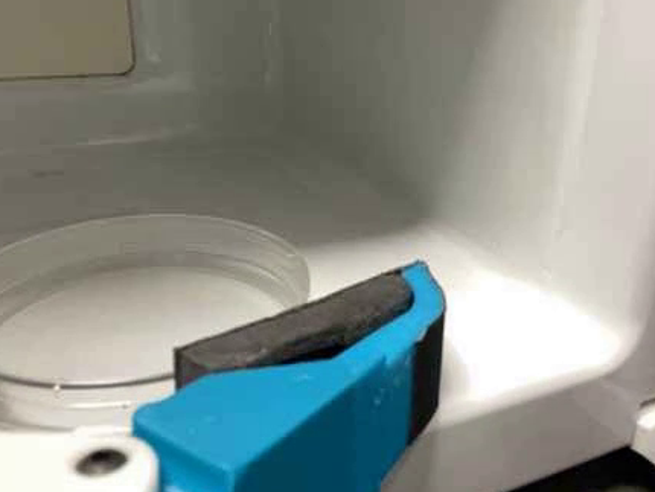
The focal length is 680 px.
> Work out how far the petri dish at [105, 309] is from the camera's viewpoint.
21.5 cm
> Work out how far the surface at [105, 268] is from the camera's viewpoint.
23.3 cm
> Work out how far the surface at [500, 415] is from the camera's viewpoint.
18.7 cm
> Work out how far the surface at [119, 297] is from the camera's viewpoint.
22.1 cm
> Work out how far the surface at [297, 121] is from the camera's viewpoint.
40.4 cm
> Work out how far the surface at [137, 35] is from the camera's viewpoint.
37.6 cm
